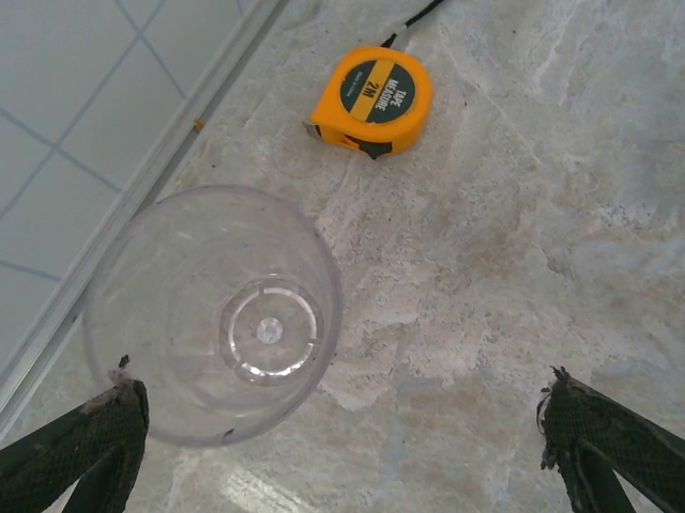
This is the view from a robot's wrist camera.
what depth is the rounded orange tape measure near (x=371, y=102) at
0.226 meters.

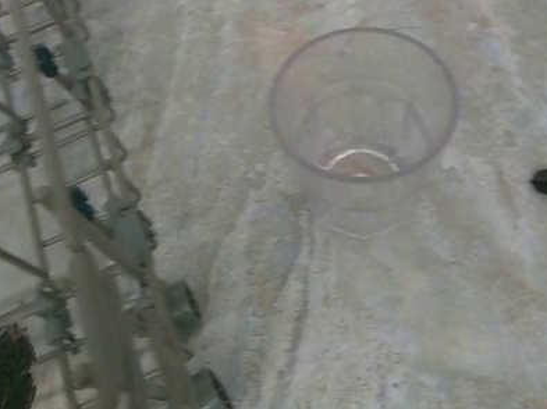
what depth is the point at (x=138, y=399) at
0.149 meters.

